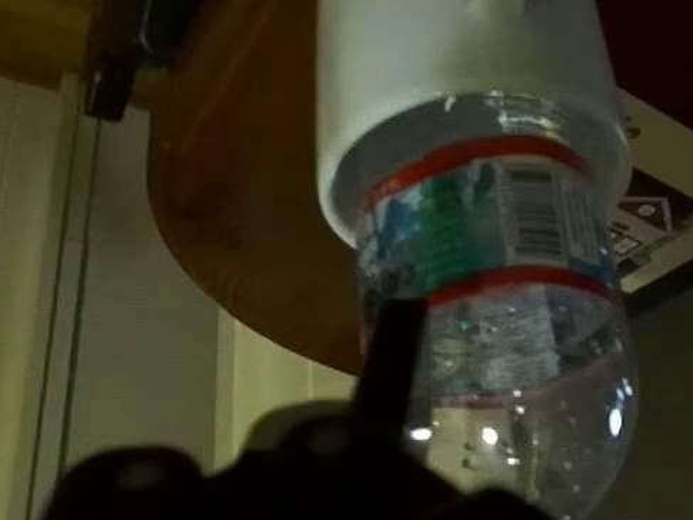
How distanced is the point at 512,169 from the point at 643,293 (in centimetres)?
30.1

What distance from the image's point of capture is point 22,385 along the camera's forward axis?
5.495 feet

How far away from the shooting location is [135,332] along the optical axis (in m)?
1.83

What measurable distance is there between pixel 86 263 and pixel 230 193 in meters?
1.45

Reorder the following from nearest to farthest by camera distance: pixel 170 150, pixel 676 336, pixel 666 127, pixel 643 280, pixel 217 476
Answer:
pixel 217 476
pixel 666 127
pixel 170 150
pixel 643 280
pixel 676 336

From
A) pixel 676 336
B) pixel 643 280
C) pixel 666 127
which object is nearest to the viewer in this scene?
pixel 666 127

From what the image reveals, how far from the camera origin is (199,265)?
49.0 centimetres

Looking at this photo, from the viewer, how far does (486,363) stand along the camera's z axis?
0.723 feet

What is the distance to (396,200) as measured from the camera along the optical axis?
247 millimetres

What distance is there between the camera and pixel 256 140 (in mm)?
414

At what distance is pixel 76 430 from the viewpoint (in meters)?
1.69

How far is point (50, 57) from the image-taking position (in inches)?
74.95

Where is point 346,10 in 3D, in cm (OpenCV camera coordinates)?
(0.0, -6.6, 27.8)

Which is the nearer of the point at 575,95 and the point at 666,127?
the point at 575,95

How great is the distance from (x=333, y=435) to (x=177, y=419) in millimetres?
1720

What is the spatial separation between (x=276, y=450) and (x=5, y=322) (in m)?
1.69

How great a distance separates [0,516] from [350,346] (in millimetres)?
1168

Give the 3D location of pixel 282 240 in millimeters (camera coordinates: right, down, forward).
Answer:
(-27, -9, 471)

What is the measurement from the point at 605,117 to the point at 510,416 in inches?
3.12

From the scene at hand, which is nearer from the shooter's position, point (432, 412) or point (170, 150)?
point (432, 412)

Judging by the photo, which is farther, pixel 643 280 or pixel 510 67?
pixel 643 280

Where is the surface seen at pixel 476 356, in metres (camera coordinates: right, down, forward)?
(0.028, 0.020, 0.221)

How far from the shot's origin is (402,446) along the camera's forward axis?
0.400ft
